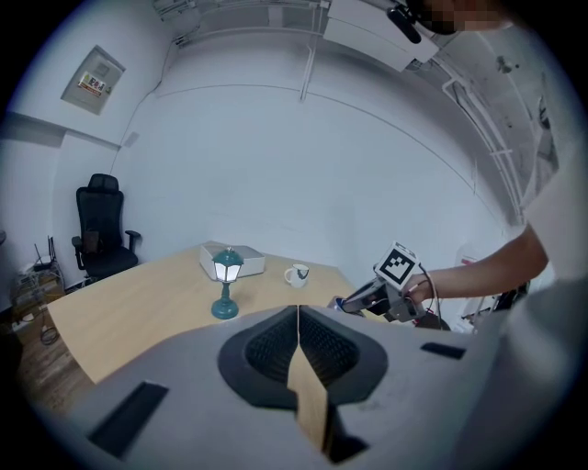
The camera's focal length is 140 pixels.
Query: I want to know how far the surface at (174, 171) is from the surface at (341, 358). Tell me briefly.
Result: It's about 1.423 m.
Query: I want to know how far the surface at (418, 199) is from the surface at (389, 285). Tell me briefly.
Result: It's about 1.294 m.
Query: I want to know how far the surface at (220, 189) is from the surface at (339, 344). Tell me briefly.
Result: It's about 1.095 m.
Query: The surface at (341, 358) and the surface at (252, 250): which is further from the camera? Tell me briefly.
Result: The surface at (252, 250) is farther.
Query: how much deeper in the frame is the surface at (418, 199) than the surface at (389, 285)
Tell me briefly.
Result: Approximately 0.774 m.
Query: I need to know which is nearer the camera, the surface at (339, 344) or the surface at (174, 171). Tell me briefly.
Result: The surface at (339, 344) is the nearer one.
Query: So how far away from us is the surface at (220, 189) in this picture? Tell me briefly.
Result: That's 0.909 m.
